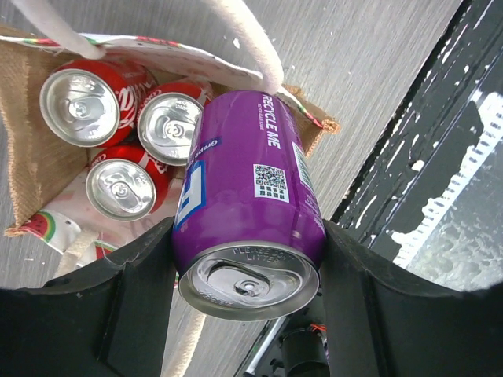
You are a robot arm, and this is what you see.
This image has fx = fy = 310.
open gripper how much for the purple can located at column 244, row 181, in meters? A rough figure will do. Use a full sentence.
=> The purple can located at column 244, row 181 measures 0.06 meters across.
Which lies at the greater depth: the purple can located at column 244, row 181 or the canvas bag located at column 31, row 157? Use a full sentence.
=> Of the pair the purple can located at column 244, row 181 and the canvas bag located at column 31, row 157, the one farther out is the canvas bag.
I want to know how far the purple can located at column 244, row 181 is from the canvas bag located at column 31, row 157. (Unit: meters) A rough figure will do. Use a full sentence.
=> A string stretched from the purple can located at column 244, row 181 to the canvas bag located at column 31, row 157 would measure 0.18 meters.
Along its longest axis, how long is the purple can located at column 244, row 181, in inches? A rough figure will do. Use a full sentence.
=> The estimate for the length of the purple can located at column 244, row 181 is 5 inches.
